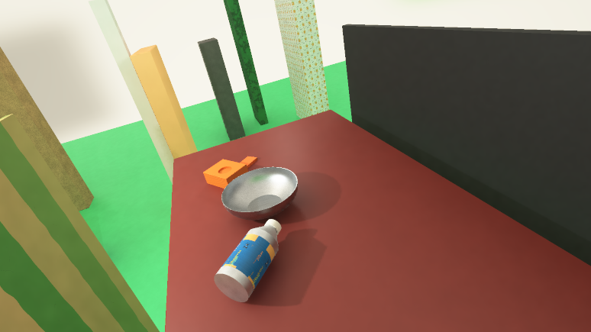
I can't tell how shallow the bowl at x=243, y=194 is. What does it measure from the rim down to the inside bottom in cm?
4.9 centimetres.
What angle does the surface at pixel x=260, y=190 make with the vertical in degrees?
61°.
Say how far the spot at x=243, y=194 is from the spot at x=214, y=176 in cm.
11.5 centimetres.
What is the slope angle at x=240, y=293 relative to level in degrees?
90°.
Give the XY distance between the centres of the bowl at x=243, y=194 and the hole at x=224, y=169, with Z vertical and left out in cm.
17.6 centimetres.
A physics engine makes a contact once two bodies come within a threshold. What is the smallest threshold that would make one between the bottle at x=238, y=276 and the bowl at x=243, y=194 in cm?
2.2 centimetres.
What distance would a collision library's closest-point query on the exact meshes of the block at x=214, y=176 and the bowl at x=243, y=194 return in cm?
4.9 centimetres.
